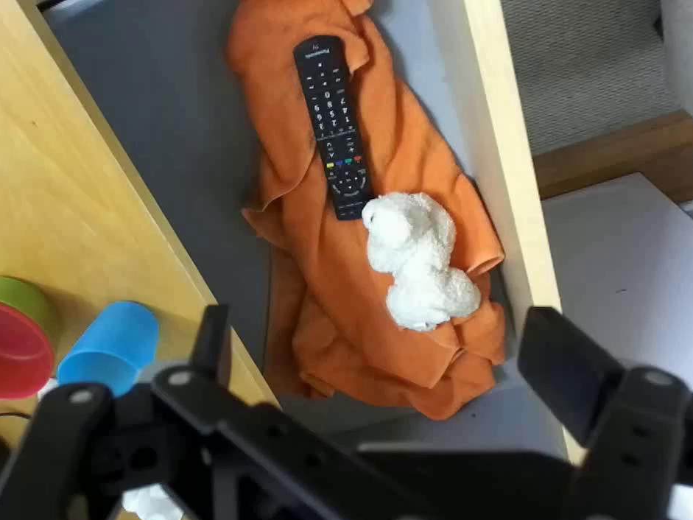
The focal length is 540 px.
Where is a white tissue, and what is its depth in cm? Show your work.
Location: (433, 295)
Edge pixels: (392, 193), (441, 322)
Apparent size = √((441 − 392)² + (322 − 193)²) = 138 px
Real size ≈ 16.0 cm
Depth = focal length × real size / apparent size = 540 × 16.0 / 138 = 62.6 cm
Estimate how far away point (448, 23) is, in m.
0.489
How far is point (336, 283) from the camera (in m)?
0.726
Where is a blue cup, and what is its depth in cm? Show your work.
Location: (106, 359)
Edge pixels: (84, 331), (137, 373)
Apparent size = √((137 − 84)² + (373 − 331)²) = 68 px
Real size ≈ 5.7 cm
Depth = focal length × real size / apparent size = 540 × 5.7 / 68 = 45.3 cm
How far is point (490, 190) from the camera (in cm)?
57.2
